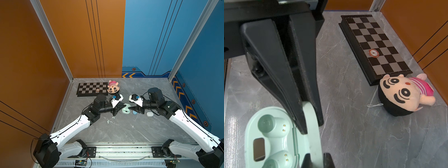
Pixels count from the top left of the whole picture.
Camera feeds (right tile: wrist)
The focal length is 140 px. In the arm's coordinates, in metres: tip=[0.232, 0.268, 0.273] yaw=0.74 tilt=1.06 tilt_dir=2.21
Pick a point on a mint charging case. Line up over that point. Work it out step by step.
Mint charging case: at (275, 143)
Going straight down, the gripper lands at: (316, 160)
Gap right in the picture: about -0.030 m
Gap up in the picture: about 0.013 m
Picture right, in the arm's axes = (cos(yaw), sin(yaw)) = (cos(0.74), sin(0.74)) = (0.738, 0.674)
Picture up, in the arm's axes = (-sin(yaw), cos(yaw)) = (-0.674, 0.738)
Move = gap right * picture right + gap up * picture up = -0.030 * (0.738, 0.674) + 0.013 * (-0.674, 0.738) = (-0.031, -0.011) m
Goal = tip + move = (0.232, 0.268) + (-0.031, -0.011) = (0.201, 0.257) m
Length of the move = sqrt((-0.031)^2 + (-0.011)^2) = 0.033 m
Lined up already (within 0.02 m)? 0.033 >= 0.02, so no
